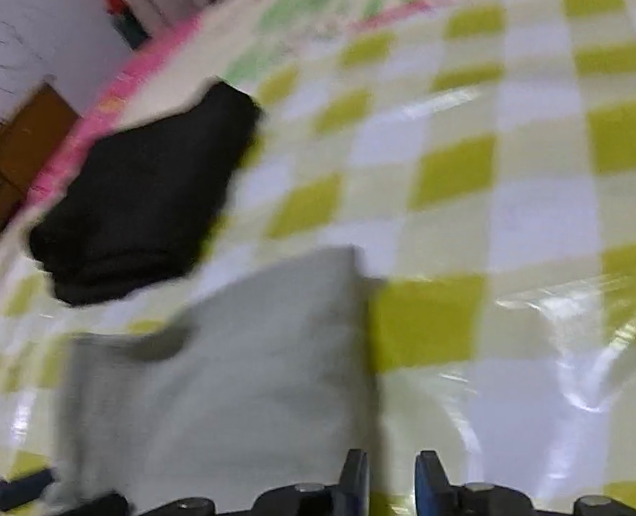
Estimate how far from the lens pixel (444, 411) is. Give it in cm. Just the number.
21.0

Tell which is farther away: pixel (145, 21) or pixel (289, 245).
pixel (145, 21)

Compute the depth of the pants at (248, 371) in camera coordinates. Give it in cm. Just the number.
25.3

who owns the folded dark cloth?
i can't tell who owns it from a photo.

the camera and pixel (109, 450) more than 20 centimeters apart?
Yes.

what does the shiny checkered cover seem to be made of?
clear-coated or glossy plastic

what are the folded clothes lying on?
they're on a checkered cover in yellow-green and white.

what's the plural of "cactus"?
cacti or cactuses

